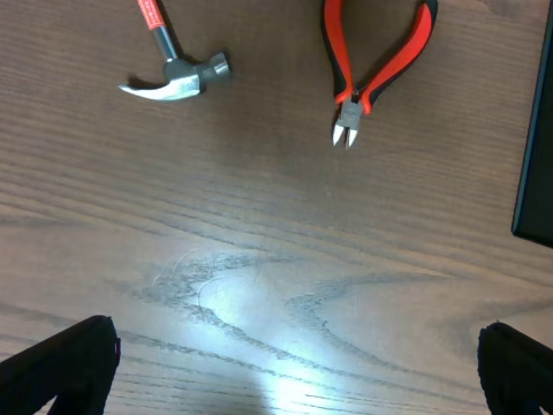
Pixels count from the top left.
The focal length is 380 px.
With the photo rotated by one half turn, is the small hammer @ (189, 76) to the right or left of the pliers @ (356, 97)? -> right
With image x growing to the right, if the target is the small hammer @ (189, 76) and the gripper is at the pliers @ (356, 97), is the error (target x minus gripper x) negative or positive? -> negative
